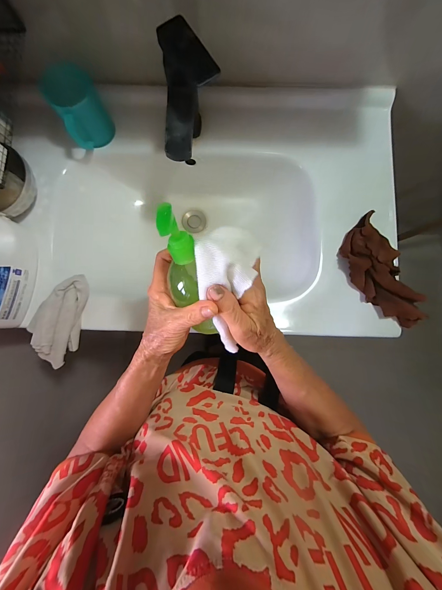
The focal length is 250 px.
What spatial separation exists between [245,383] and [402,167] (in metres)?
1.321

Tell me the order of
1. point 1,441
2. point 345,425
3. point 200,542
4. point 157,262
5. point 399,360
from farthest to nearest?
point 399,360 → point 1,441 → point 345,425 → point 157,262 → point 200,542

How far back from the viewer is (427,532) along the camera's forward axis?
0.210m

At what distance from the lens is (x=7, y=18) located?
34.5cm

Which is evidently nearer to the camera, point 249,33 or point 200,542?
point 200,542

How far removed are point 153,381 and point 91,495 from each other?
0.373 feet

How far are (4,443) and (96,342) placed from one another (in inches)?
12.69

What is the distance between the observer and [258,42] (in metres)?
0.442

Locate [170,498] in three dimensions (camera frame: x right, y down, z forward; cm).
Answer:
(-4.4, 17.6, 21.9)

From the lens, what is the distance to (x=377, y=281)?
42.5 centimetres

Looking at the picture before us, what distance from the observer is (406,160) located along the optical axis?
112.4 cm

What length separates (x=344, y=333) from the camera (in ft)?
1.602

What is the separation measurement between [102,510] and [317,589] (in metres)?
0.170

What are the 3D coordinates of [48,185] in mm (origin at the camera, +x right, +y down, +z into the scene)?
(-333, -211, 463)

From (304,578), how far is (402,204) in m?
1.459

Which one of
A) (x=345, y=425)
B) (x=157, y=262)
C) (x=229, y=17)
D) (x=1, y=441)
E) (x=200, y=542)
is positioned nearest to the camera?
(x=200, y=542)

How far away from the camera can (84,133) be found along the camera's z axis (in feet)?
1.411

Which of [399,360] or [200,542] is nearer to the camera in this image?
[200,542]

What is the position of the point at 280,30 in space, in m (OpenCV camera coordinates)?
(0.107, -0.476, 0.429)

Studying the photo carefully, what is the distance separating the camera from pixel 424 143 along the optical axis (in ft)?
3.425

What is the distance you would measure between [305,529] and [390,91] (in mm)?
671

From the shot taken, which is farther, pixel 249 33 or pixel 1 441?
pixel 1 441

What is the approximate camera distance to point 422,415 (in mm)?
1208
